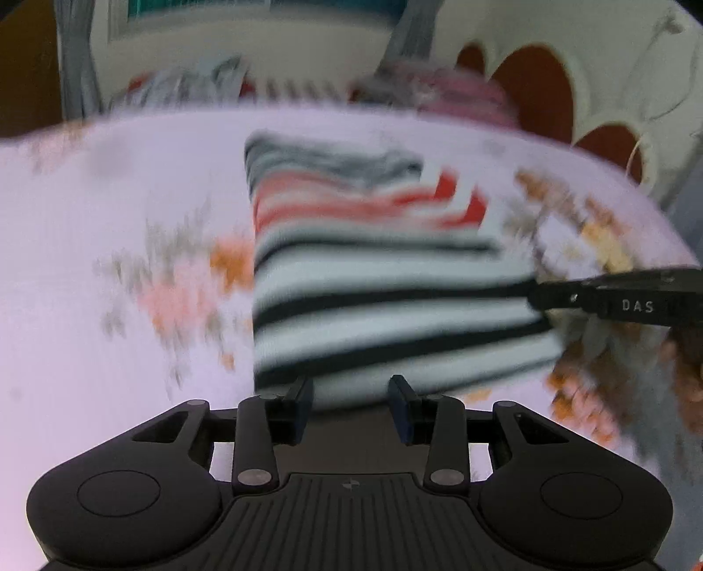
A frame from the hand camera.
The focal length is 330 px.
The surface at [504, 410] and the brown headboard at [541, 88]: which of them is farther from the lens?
The brown headboard at [541, 88]

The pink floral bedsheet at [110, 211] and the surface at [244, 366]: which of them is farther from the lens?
The pink floral bedsheet at [110, 211]

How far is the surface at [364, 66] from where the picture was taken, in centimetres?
151.2 centimetres

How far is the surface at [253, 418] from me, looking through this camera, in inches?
3.4 inches

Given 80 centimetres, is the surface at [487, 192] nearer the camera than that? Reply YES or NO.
YES

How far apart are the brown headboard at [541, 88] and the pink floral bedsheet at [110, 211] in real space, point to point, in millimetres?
1555 millimetres

